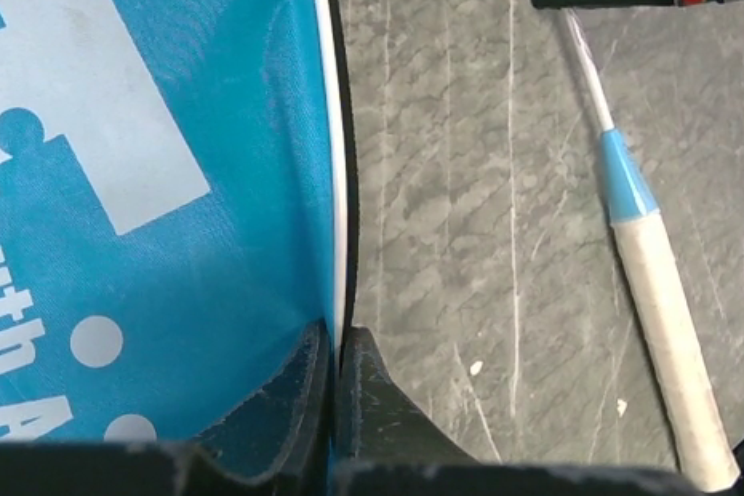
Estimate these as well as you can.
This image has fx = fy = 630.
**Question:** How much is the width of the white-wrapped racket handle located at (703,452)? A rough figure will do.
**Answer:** around 1 inch

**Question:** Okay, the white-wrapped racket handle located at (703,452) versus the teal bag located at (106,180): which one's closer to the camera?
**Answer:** the teal bag

